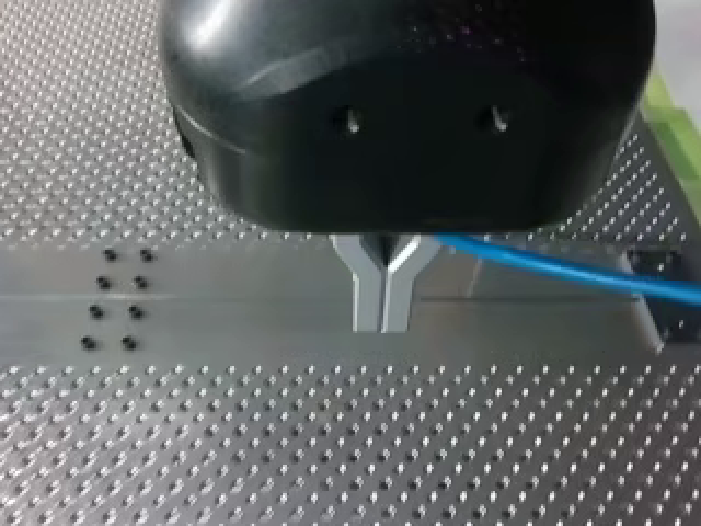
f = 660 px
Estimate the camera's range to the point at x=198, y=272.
Looks like 55.7 centimetres.
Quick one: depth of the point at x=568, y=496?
Somewhere near 44.9 centimetres.
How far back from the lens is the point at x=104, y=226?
The point at x=104, y=226 sits about 58.4 centimetres away.
